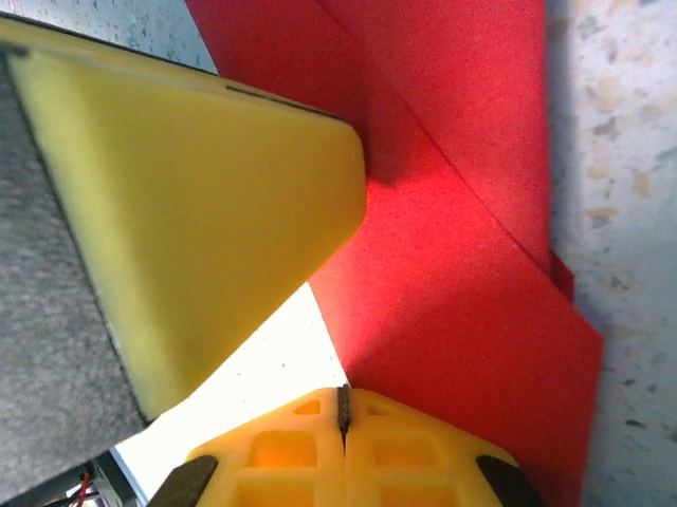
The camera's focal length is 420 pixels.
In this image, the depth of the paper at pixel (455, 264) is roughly 6 cm.
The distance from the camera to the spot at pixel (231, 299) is 4 cm.
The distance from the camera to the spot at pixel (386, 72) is 6 cm.
